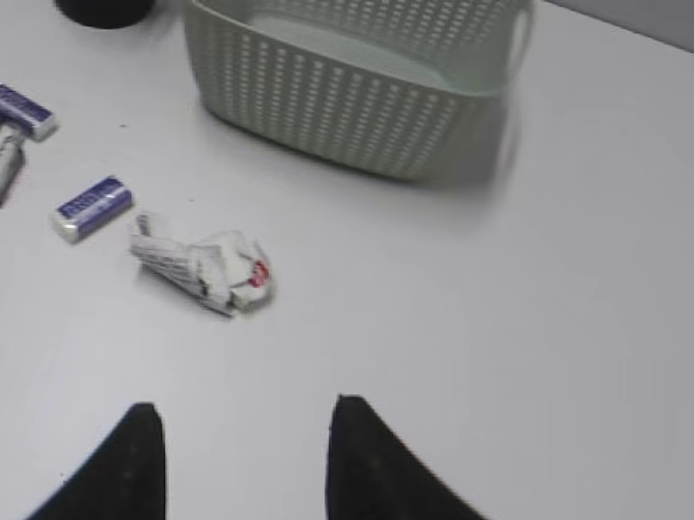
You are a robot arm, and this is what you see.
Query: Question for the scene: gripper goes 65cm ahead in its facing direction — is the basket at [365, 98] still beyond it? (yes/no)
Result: No
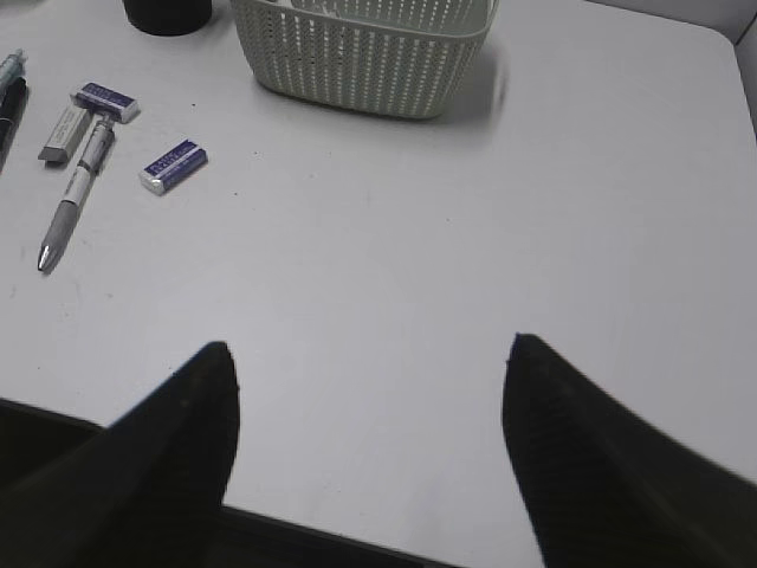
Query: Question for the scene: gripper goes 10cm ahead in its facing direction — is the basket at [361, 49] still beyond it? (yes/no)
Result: Yes
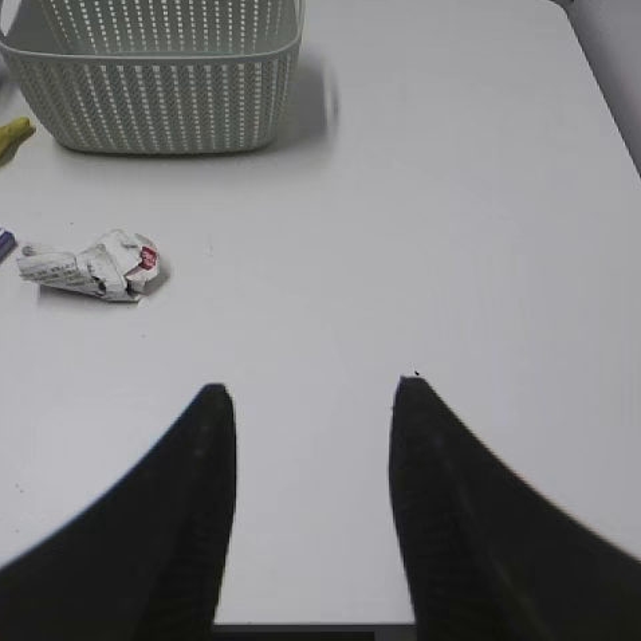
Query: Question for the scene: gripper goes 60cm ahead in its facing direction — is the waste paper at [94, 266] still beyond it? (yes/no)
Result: No
